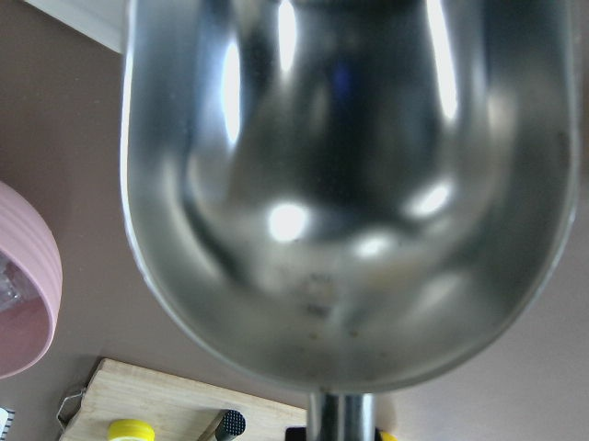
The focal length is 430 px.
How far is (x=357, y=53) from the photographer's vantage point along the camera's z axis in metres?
0.183

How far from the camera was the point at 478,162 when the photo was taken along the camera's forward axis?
6.96 inches

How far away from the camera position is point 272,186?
0.176 meters

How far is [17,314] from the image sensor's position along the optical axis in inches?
14.20

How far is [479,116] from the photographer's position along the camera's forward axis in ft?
0.587

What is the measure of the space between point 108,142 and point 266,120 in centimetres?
19.8

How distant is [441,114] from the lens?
0.585 ft

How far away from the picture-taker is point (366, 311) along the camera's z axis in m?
0.158

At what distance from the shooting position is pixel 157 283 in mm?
157

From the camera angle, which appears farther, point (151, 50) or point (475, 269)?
point (151, 50)

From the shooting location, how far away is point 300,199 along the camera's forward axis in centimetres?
17.3

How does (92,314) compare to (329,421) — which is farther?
(92,314)

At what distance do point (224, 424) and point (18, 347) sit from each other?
0.905ft

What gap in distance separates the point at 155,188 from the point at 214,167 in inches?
1.01

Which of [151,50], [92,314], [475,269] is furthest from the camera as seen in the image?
[92,314]

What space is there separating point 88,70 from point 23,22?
0.046 m

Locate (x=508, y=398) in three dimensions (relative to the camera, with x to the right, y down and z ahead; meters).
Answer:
(0.303, 0.256, 0.605)

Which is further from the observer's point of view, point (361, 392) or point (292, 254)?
point (292, 254)

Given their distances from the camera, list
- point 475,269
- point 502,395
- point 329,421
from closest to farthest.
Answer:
point 329,421 → point 475,269 → point 502,395

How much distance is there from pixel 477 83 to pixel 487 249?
0.232 ft

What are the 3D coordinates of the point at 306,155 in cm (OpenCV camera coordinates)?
(0.4, -2.7, 17.8)

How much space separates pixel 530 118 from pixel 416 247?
0.073 meters

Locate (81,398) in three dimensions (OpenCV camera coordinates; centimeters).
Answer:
(-26.6, 22.3, 52.7)
